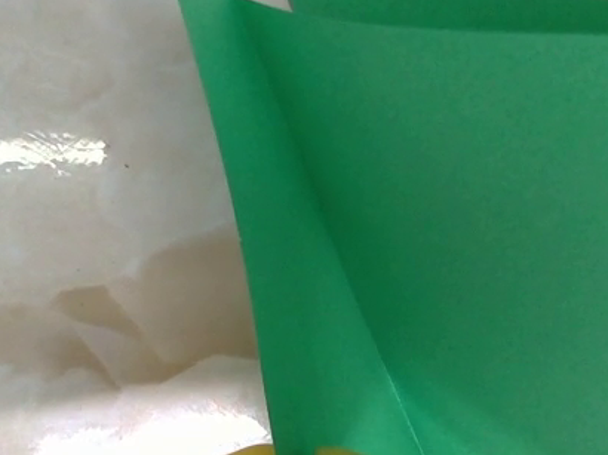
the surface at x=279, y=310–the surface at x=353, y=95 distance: 3.8 centimeters
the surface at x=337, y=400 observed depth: 10.4 centimeters
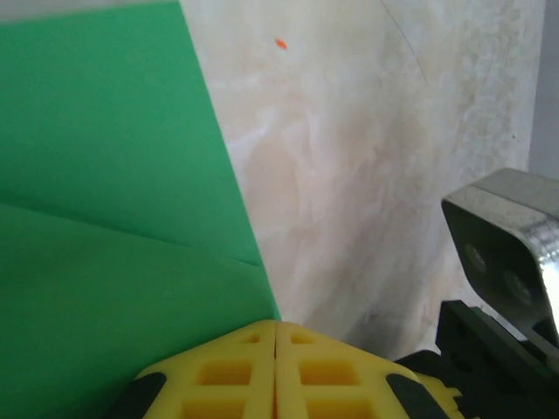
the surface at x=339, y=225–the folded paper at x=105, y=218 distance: 8.0 centimeters
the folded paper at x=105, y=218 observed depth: 6.1 centimeters
